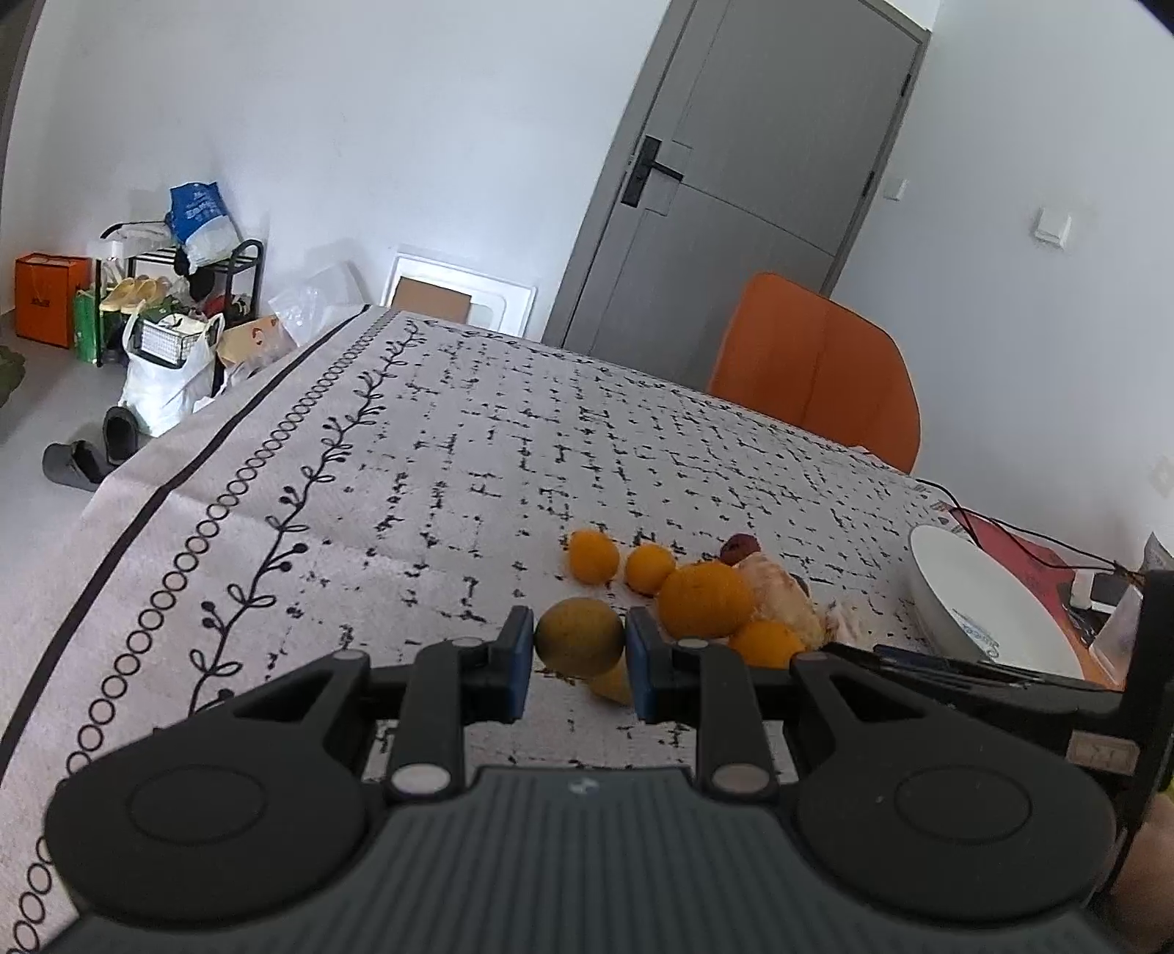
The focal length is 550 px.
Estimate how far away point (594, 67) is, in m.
1.277
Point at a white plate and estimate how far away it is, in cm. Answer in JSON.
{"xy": [984, 610], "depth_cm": 37.1}
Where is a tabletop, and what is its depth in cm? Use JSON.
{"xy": [456, 456], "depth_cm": 31.0}
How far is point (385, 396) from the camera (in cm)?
34.5
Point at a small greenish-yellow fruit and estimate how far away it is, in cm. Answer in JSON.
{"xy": [580, 635], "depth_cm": 13.1}
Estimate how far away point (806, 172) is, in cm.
147.5
